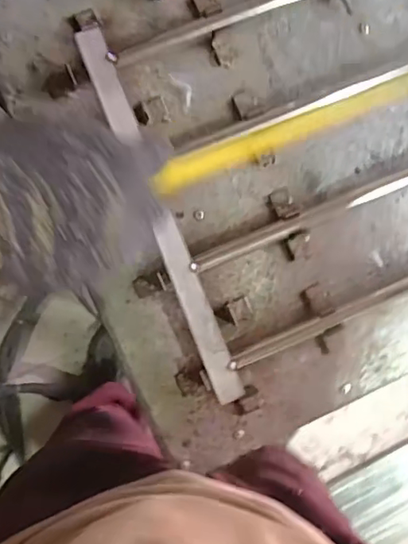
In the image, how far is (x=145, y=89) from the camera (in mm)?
532

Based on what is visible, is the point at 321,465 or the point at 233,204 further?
the point at 321,465

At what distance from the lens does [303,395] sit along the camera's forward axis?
1.860ft

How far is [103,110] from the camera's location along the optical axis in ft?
1.68

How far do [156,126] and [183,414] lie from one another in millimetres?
274

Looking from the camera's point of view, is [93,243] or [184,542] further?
[184,542]

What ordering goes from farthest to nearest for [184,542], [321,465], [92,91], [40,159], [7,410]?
[321,465] > [7,410] > [92,91] > [184,542] > [40,159]

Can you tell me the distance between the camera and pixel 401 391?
4.946ft

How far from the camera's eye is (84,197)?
0.950 feet

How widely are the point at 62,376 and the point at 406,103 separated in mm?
1031

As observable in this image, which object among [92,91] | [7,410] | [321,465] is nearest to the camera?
[92,91]

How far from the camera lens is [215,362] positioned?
0.53 m

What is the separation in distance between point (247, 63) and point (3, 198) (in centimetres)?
34.9

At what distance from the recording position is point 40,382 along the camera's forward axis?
133.1cm

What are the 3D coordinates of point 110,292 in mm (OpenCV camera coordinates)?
(-87, 20, 536)

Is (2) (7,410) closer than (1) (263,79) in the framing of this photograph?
No

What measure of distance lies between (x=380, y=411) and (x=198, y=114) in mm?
1191

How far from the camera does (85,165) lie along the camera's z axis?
296 mm

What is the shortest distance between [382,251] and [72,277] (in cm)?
37.3

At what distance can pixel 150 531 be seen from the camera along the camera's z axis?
1.200 ft

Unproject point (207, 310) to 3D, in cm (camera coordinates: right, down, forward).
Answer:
(0.4, 3.6, 52.5)

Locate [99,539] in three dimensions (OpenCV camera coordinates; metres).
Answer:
(-0.067, 0.172, 0.362)

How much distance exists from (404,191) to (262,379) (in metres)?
0.24
